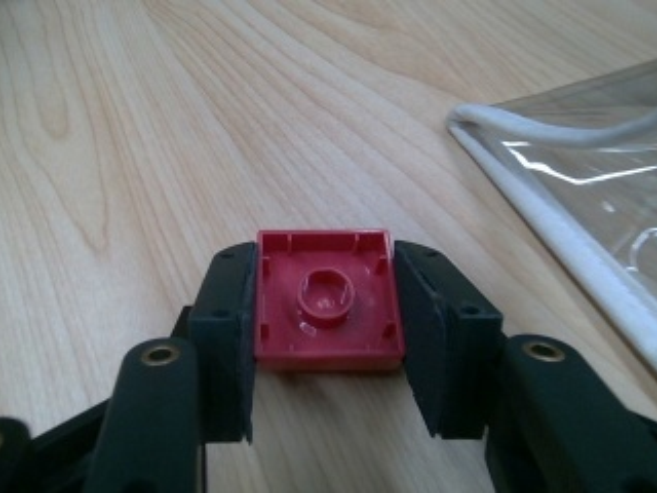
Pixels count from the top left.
the red block at (323,302)–the surface at (194,118) distance (m): 0.088
the red block at (323,302) depth from viewpoint (m): 0.093
the surface at (348,101) or the surface at (405,266) in front: surface at (405,266)
